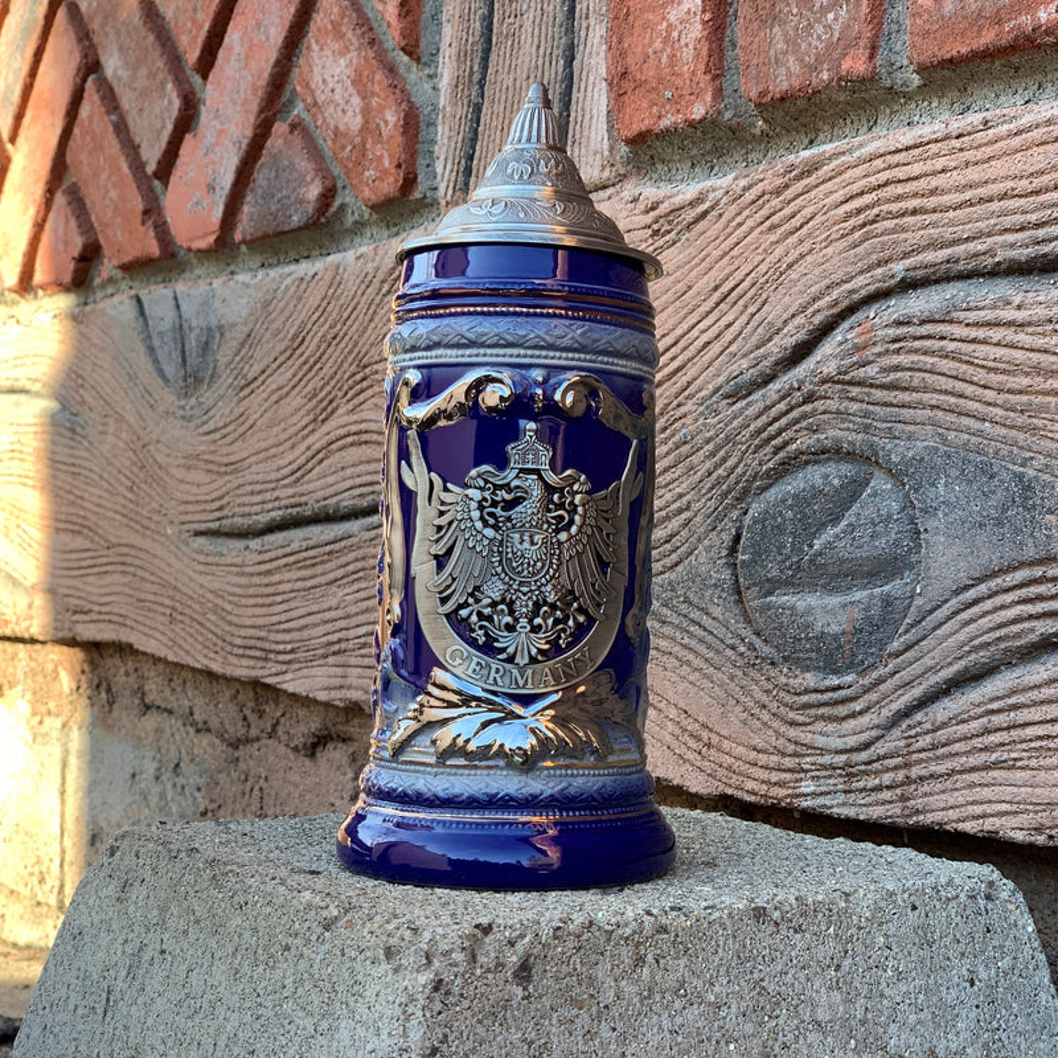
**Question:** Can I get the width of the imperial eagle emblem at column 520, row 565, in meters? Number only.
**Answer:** 0.063

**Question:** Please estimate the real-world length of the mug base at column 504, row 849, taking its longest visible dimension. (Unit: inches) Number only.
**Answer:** 3.8

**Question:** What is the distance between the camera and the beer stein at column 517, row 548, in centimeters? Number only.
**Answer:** 62.3

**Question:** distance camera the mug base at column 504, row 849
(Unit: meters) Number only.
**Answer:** 0.607

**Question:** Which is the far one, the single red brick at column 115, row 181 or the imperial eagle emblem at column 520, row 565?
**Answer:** single red brick

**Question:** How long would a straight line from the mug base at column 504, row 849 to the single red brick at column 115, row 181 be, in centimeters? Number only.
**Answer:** 58.7

